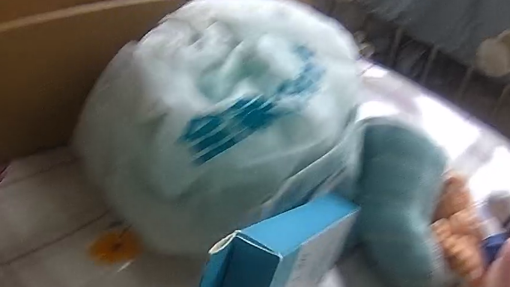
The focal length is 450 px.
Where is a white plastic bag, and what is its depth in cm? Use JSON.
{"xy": [215, 124], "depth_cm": 24.1}
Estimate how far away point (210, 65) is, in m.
0.27
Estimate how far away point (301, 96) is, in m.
0.26
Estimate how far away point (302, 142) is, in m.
0.26
